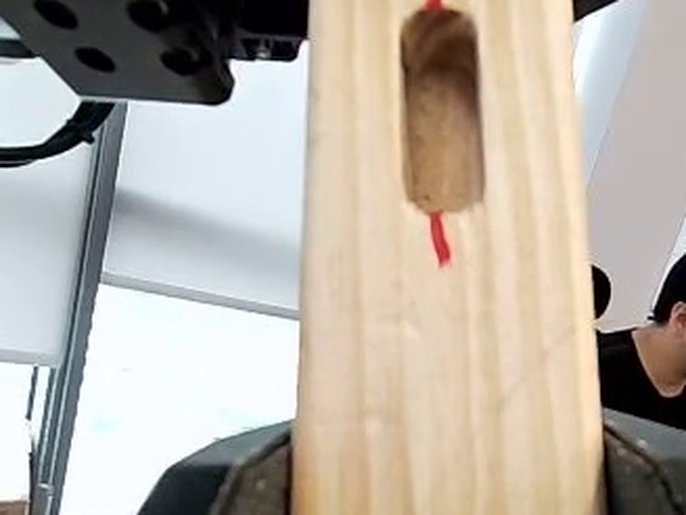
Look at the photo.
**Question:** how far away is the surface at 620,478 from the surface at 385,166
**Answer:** 5.4 cm.

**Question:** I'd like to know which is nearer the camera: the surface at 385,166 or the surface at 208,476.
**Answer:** The surface at 208,476.

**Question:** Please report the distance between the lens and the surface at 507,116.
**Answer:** 9.7 cm.

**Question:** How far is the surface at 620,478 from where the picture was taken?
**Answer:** 7.1 cm.

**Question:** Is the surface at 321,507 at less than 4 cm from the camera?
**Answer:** Nope.

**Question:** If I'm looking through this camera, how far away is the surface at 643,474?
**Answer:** 6.5 cm.

